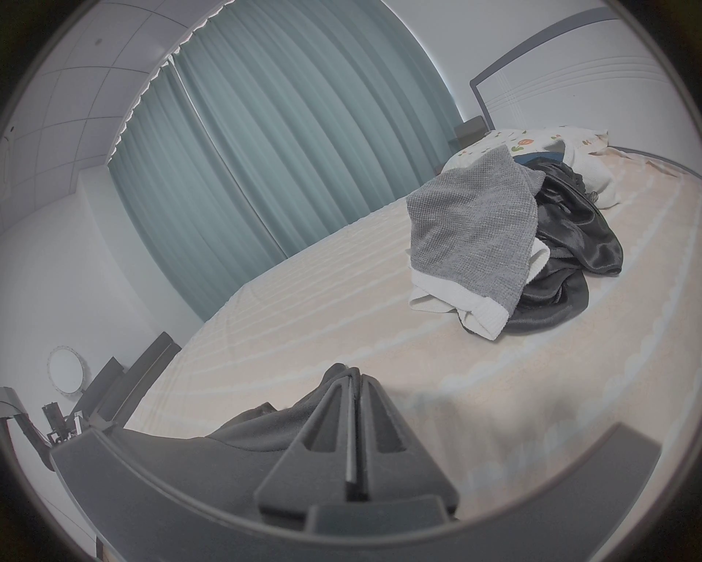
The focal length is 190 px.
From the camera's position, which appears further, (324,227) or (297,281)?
(324,227)

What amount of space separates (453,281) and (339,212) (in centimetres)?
131.3

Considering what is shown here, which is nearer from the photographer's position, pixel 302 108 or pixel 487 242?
pixel 487 242

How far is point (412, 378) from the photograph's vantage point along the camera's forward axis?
0.164 m

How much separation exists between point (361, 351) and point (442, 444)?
13.9cm

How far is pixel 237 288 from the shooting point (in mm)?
1779

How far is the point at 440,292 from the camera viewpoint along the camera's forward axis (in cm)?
20.3

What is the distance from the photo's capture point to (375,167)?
1222 millimetres

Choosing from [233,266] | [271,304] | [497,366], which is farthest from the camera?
[233,266]

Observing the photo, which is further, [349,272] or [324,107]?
[324,107]

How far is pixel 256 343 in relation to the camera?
1.330ft

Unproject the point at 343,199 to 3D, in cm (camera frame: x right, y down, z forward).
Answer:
(-5.3, -59.7, 133.8)

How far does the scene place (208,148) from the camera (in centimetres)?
114.5

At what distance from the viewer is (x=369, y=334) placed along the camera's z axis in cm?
24.7

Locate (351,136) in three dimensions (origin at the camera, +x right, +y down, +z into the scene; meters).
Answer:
(0.006, -1.011, 1.132)

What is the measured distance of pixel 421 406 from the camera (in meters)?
0.137

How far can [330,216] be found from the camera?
139.6 cm

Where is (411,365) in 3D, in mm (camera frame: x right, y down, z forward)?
(61, 85, 176)

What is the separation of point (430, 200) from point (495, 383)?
21.0 centimetres

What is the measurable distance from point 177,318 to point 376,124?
109.17 inches

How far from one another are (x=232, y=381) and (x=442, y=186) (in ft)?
1.617

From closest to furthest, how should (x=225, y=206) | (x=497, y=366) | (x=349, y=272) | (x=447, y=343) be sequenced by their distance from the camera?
(x=497, y=366), (x=447, y=343), (x=349, y=272), (x=225, y=206)

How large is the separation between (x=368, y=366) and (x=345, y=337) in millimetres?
70
